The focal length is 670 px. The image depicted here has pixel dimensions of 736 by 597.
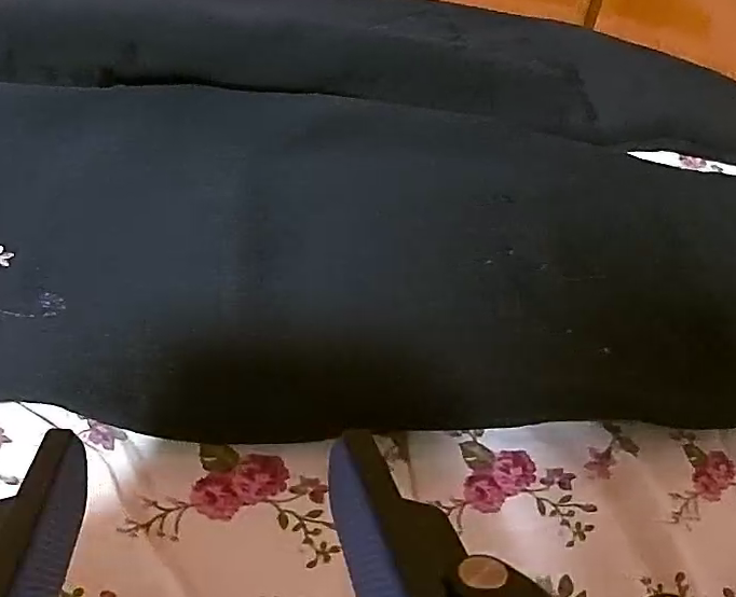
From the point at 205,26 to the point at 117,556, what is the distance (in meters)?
0.27

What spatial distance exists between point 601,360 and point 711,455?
0.06 meters

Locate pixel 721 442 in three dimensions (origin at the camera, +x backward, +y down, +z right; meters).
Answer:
(-0.247, 0.060, 0.152)

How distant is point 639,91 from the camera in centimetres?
42.8

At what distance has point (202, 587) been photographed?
16.5 cm

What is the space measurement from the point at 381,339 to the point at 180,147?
13.0 centimetres

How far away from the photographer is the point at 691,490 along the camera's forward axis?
224 millimetres

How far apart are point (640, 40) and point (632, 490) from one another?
498 millimetres

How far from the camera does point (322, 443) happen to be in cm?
20.8

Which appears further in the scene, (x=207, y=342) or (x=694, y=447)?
(x=694, y=447)

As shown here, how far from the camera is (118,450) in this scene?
0.18 metres

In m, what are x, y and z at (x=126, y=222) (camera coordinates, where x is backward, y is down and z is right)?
(-0.244, -0.029, -0.093)

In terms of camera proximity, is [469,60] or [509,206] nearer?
[509,206]

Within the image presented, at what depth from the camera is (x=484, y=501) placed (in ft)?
0.68

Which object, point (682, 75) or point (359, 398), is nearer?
point (359, 398)

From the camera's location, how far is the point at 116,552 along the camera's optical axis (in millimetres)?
165

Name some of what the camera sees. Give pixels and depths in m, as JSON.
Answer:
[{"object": "flowered bed sheet", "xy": [222, 594], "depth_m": 0.165}]

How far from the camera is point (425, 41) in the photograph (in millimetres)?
365
